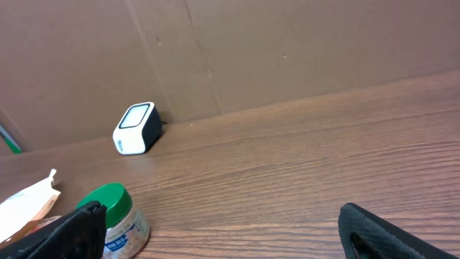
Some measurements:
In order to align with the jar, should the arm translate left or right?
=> I'm going with left.
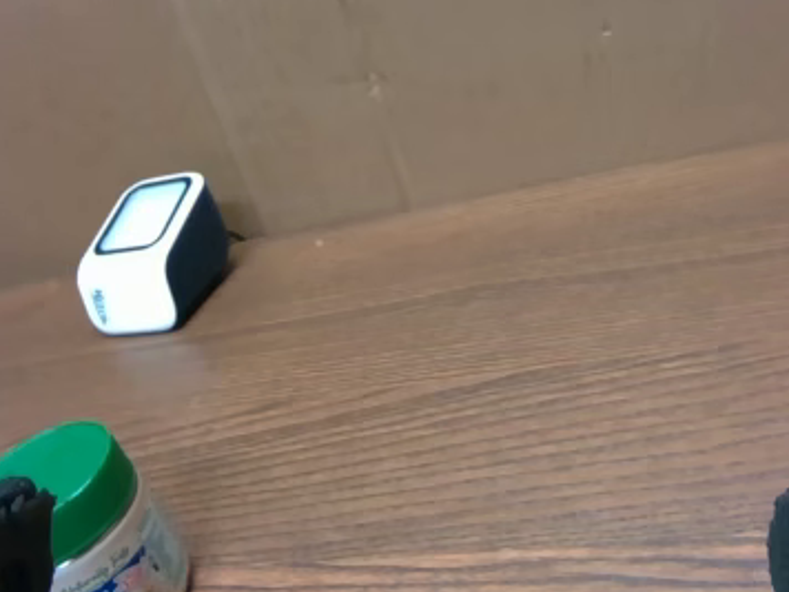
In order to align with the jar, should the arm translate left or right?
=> I'm going with left.
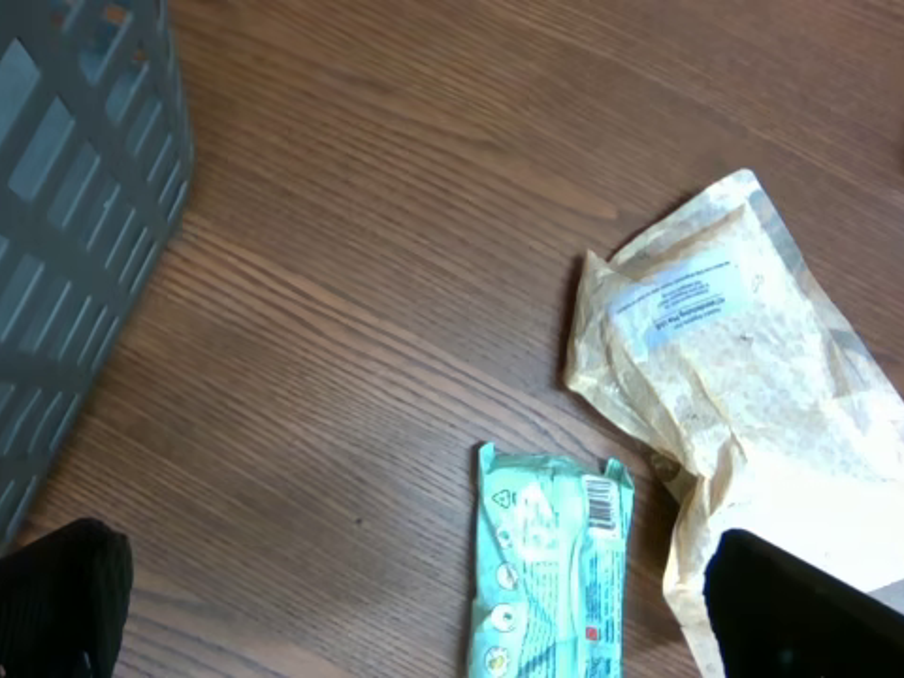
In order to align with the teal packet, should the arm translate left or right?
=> I'm going with right.
